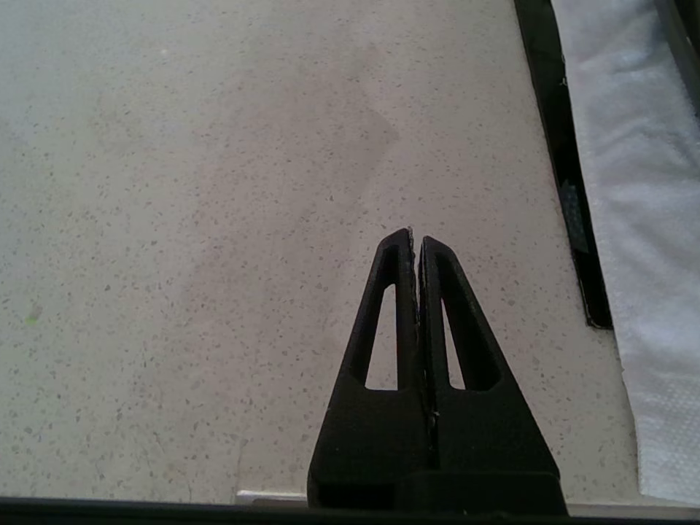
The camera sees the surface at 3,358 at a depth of 32.8 centimeters.
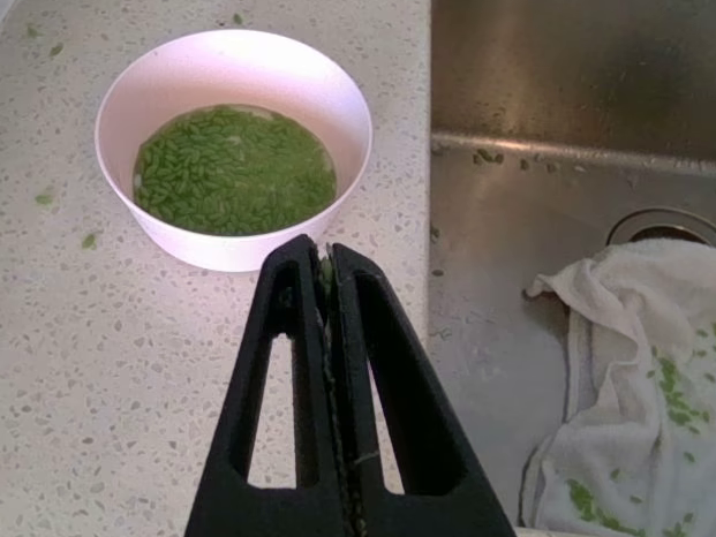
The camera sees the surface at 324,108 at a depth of 33.3 centimeters.
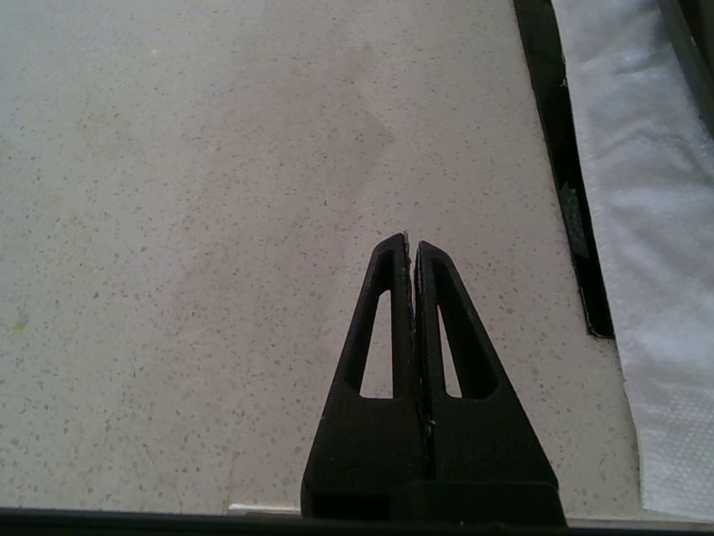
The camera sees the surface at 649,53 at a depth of 43.3 centimeters.
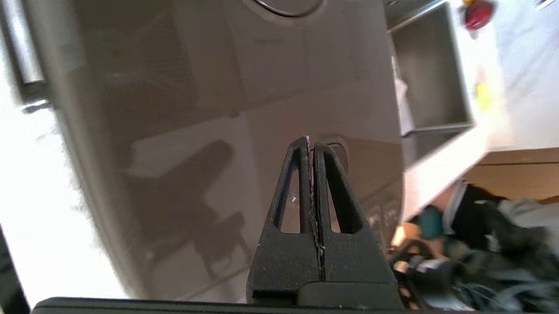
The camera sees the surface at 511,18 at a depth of 84.2 centimeters.
